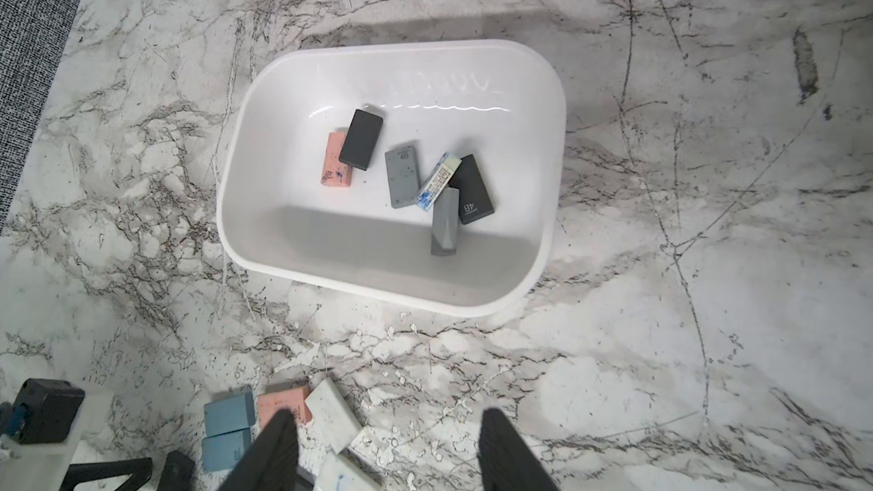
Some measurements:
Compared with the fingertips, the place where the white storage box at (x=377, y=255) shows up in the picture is higher.
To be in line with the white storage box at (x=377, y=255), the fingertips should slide 1.3 cm left.
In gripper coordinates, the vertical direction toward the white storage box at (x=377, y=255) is down.
